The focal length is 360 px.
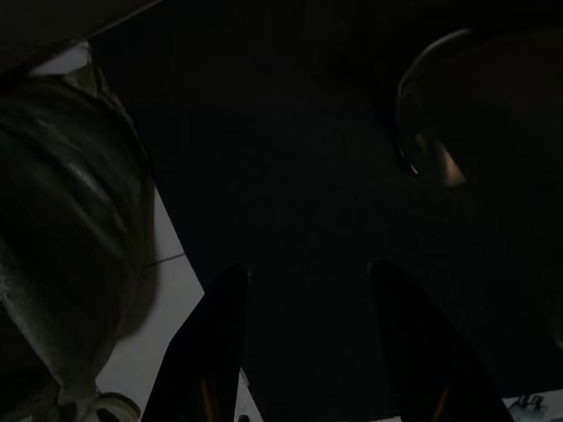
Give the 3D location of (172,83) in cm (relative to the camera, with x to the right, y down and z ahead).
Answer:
(-18.8, -21.3, 61.3)

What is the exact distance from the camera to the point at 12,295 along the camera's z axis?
40.9cm

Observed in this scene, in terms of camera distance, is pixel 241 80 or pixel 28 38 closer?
pixel 28 38

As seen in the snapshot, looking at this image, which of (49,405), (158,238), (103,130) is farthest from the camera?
(158,238)

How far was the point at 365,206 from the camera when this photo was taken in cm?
63.2

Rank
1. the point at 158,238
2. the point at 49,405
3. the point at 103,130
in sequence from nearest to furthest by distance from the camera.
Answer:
the point at 49,405, the point at 103,130, the point at 158,238

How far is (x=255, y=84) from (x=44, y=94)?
32.8 centimetres

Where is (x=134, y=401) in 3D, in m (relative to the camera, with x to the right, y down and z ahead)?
(-0.363, 0.471, 0.871)

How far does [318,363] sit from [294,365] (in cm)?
5.2

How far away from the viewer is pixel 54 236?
480 millimetres

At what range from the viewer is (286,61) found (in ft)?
1.899

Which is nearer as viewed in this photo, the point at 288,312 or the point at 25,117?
the point at 25,117

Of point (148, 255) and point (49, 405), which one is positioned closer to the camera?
point (49, 405)

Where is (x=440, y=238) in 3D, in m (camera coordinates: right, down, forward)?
(0.275, 0.054, 0.631)

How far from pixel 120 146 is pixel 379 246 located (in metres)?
0.474

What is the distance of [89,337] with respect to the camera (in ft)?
1.651

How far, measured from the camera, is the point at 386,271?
94mm

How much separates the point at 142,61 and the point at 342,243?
46.9 centimetres

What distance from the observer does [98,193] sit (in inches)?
21.33

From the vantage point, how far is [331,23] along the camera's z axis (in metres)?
0.554

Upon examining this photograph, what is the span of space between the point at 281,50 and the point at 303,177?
20.9 centimetres

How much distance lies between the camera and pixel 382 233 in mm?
642
